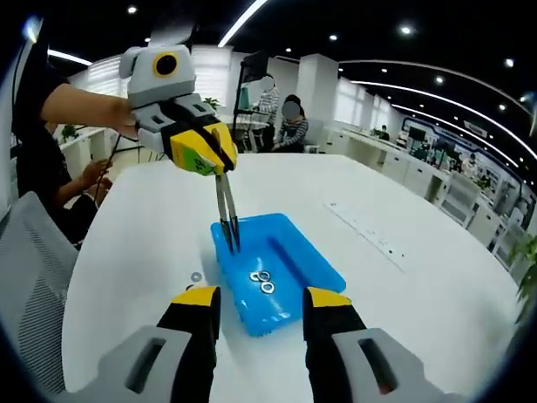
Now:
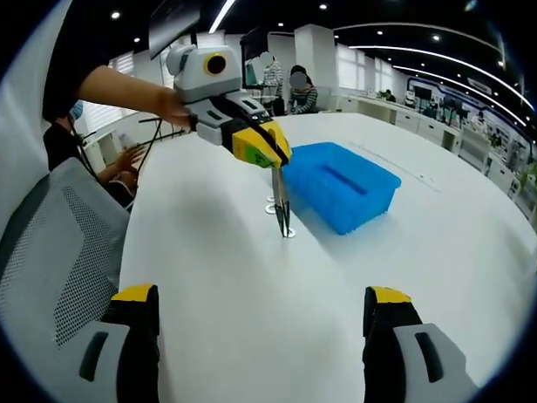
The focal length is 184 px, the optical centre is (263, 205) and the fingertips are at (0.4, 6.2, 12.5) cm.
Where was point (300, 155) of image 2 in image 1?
[250, 227]
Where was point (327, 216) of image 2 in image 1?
[246, 313]
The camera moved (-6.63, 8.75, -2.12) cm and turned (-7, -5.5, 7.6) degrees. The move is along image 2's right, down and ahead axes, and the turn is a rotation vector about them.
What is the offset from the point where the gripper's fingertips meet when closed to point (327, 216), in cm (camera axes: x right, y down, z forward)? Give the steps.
Same point in image 1: (246, 313)
Lens distortion: too large to triangulate
Depth by eye ≈ 21.8 cm
Right of the camera ≈ 7.9 cm
Down from the camera ≈ 1.4 cm
Offset = (right, down, depth) − fingertips = (7.9, 1.4, 21.8) − (0.4, 6.2, 12.5) = (7.5, -4.8, 9.3) cm
Is that point where the fingertips would close? no
